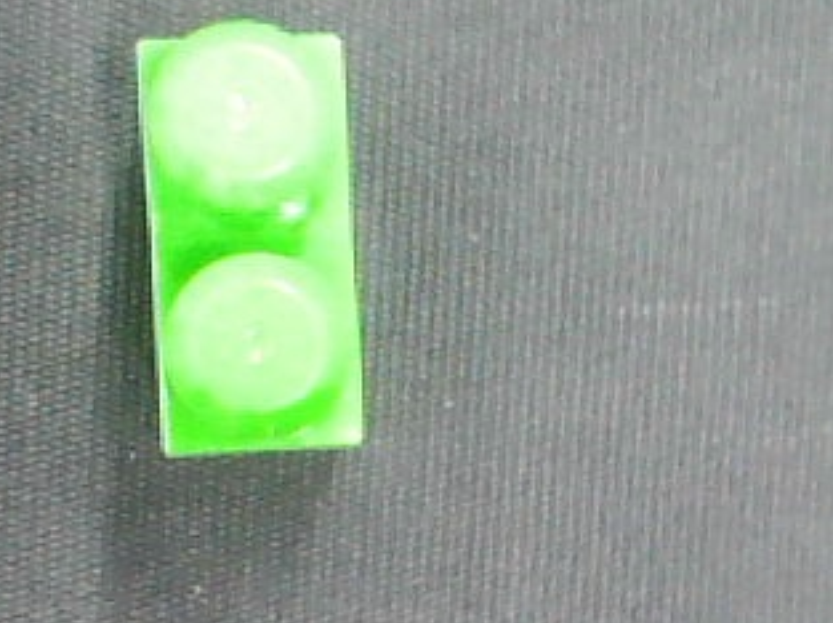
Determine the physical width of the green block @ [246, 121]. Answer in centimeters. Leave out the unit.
3.0
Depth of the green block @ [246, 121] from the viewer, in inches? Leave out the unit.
7.4
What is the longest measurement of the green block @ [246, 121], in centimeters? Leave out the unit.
6.2
